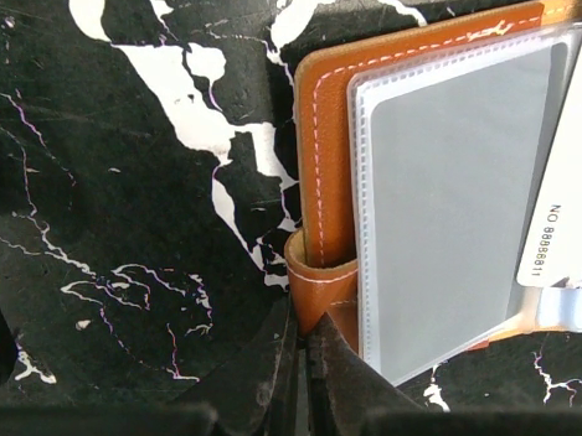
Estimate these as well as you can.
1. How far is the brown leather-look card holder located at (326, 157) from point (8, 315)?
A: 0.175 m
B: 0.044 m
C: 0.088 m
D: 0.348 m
C
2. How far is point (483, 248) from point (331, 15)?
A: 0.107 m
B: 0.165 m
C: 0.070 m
C
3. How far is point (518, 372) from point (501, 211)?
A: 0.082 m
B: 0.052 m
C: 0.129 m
A
